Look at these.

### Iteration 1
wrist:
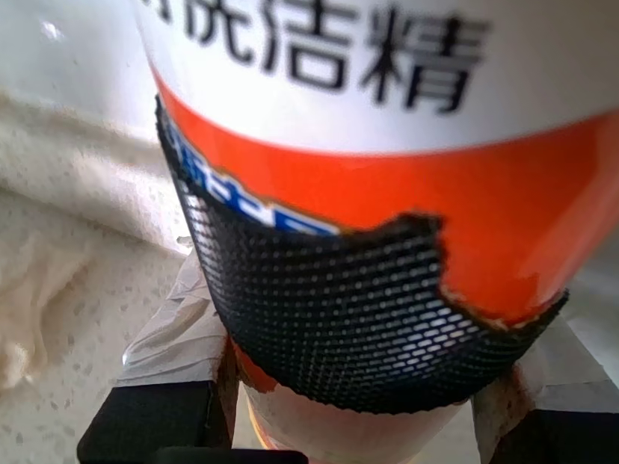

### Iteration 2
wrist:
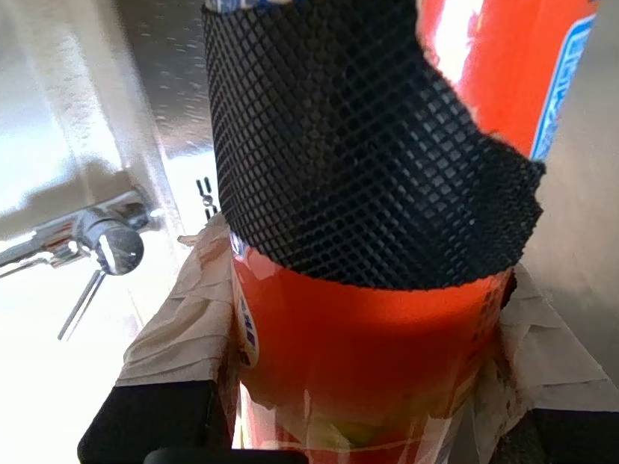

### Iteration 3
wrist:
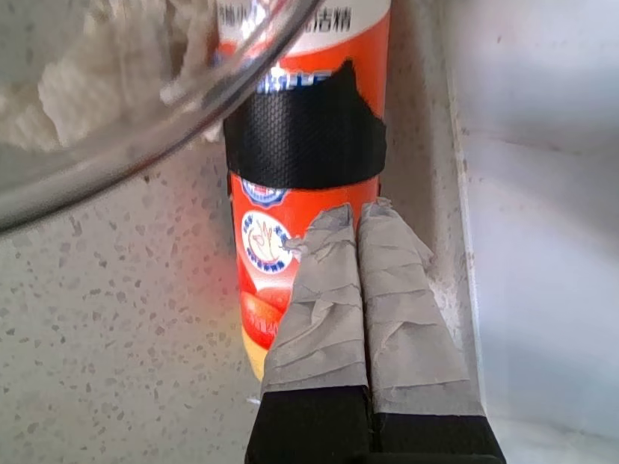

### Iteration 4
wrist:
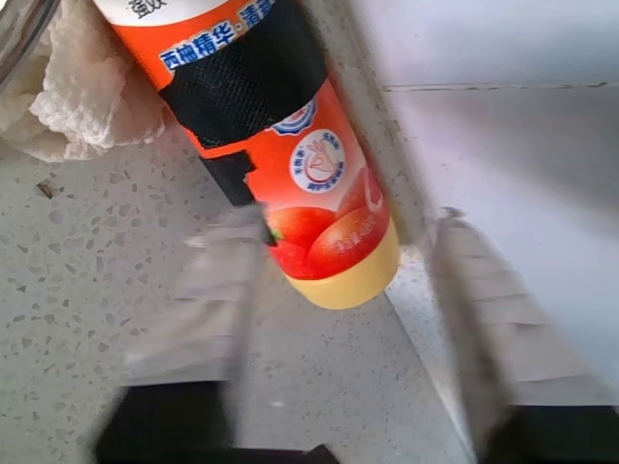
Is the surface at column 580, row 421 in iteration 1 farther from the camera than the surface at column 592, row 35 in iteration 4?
No.

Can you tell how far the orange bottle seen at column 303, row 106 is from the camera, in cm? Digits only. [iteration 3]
13.8

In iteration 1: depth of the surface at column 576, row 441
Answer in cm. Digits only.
7.5

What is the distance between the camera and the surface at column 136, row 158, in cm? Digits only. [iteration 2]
45.7

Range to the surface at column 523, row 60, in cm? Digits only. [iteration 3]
16.9

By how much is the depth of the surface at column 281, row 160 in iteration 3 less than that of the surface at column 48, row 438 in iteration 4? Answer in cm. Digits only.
3.0

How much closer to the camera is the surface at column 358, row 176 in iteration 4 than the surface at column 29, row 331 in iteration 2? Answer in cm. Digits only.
28.3

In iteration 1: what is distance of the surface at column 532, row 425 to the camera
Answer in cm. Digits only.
8.0

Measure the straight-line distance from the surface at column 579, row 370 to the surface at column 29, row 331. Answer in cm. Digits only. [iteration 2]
50.0

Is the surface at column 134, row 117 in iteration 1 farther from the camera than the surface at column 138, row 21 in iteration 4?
Yes.

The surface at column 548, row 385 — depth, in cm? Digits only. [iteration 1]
8.4

